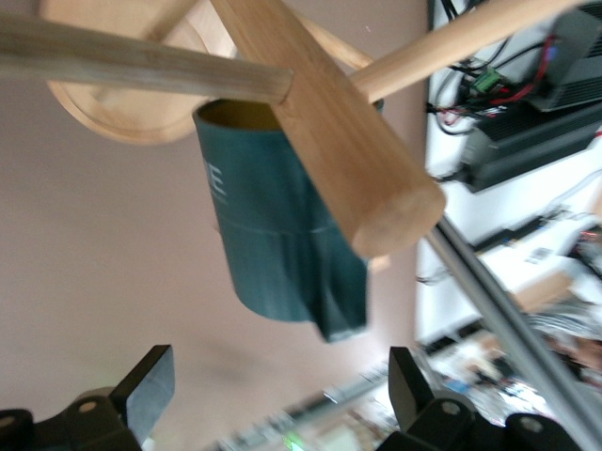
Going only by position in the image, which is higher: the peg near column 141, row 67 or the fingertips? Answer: the peg near column 141, row 67
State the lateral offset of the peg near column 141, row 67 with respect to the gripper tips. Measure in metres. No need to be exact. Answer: left 0.02 m
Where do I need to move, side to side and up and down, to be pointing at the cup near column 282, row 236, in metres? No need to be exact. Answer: right 0.00 m / up 0.06 m
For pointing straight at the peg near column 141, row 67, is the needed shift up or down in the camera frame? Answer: up
